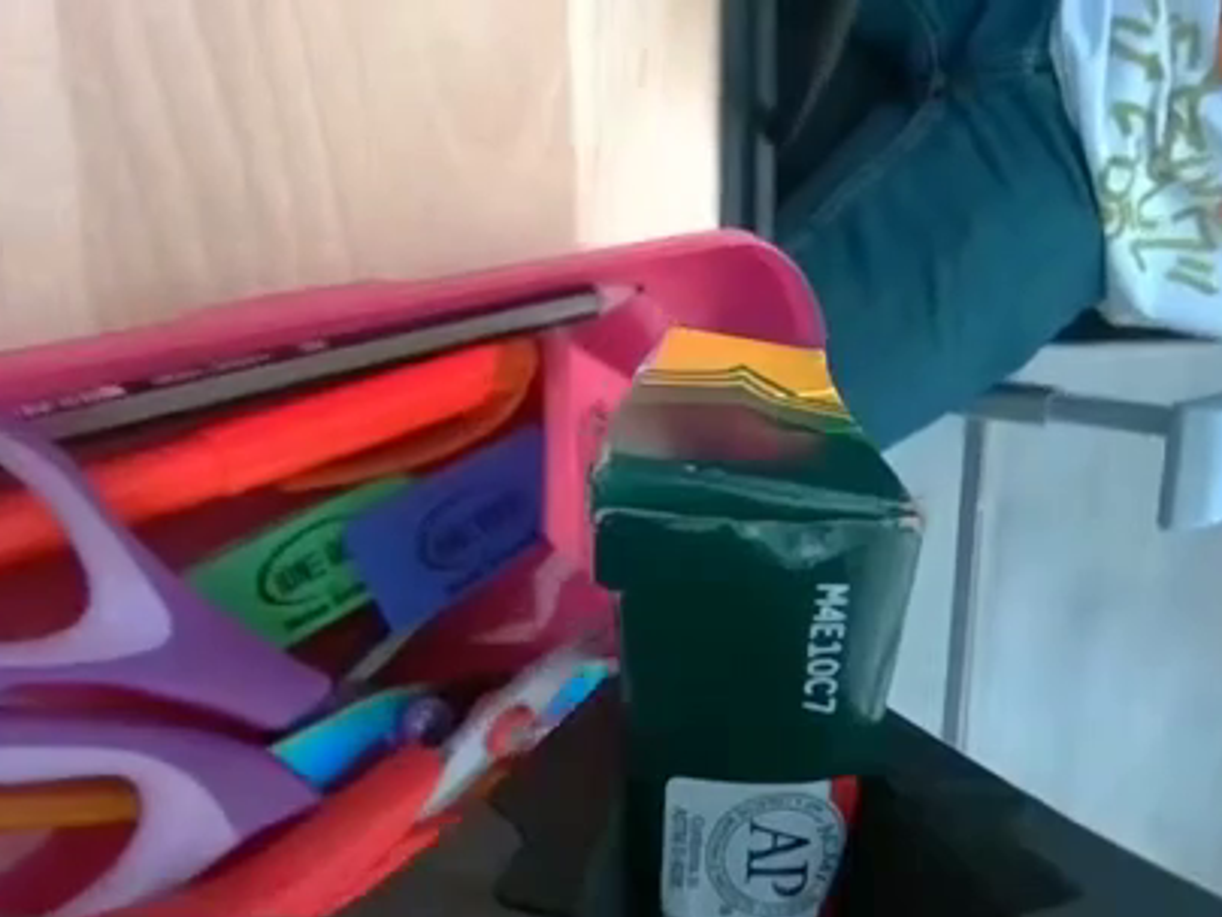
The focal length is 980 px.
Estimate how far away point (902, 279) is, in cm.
65.4
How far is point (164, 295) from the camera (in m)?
0.154
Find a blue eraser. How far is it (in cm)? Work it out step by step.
Position in the image: (455, 528)
Edges: (435, 475), (491, 575)
Span in the image = sqrt((491 - 435)**2 + (575 - 475)**2) = 115 px
Real span ~ 2.1 cm
Distance from the camera = focal length * real span / span in the image = 980 * 2.1 / 115 = 17.9 cm
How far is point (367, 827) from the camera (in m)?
0.161
